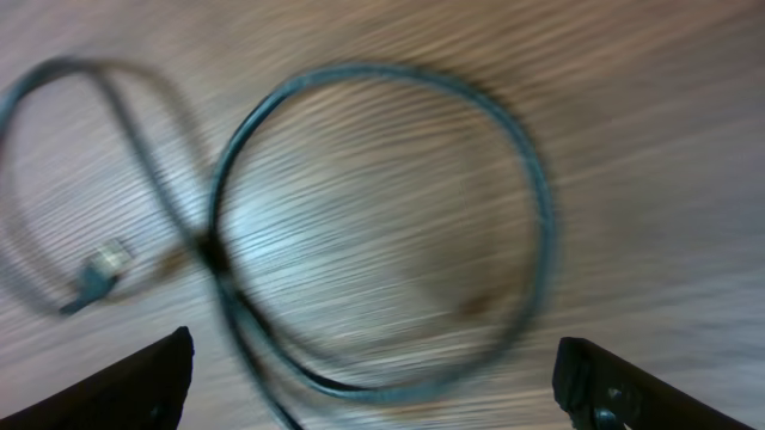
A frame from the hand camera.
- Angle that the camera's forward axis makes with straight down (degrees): 18
